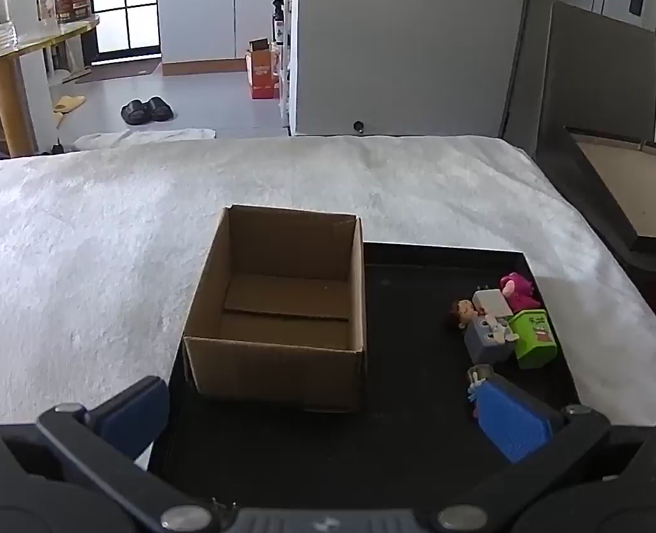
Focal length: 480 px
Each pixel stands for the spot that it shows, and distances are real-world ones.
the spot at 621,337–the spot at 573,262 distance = 15.9cm.
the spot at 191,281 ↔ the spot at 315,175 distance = 33.9cm.
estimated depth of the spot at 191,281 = 57.4cm.
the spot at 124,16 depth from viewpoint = 282.9cm.
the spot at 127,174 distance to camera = 80.4cm.
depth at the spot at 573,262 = 64.2cm.
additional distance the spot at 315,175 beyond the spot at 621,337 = 30.4cm.
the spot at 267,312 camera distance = 52.0cm.
